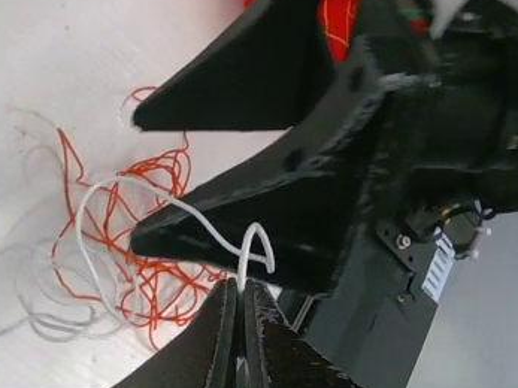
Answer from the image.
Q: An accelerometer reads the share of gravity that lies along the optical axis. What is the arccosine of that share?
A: About 38°.
